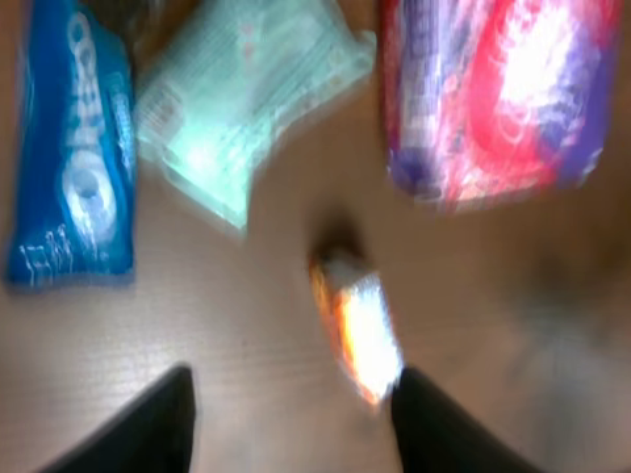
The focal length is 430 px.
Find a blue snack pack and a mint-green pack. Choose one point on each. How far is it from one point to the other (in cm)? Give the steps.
Blue snack pack: at (75, 145), depth ≈ 19.0 cm
Mint-green pack: at (249, 97), depth ≈ 20.3 cm
Offset across the image ≈ 8.1 cm
Depth offset = 20.3 - 19.0 = 1.3 cm
Distance = sqrt(offset across the image^2 + depth offset^2) = sqrt(8.1^2 + 1.3^2) = 8.2 cm
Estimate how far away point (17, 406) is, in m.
0.240
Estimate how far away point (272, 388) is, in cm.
29.0
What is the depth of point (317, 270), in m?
0.273
